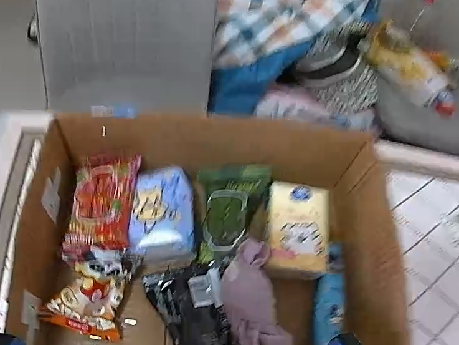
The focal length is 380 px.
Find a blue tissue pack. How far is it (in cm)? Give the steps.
Position in the image: (161, 211)
Opposite edges: (161, 170), (161, 268)
Apparent span = 268 - 170 = 98 px
True span ≈ 10.1 cm
Depth = focal length · true span / apparent span = 380 · 10.1 / 98 = 39.2 cm
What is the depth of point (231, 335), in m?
0.338
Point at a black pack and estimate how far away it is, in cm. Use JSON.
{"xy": [195, 320], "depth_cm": 35.0}
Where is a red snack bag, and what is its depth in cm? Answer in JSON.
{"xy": [102, 208], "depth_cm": 36.9}
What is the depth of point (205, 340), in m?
0.337
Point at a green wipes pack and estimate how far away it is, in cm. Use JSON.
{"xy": [230, 204], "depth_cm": 37.0}
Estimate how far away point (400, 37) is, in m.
0.841
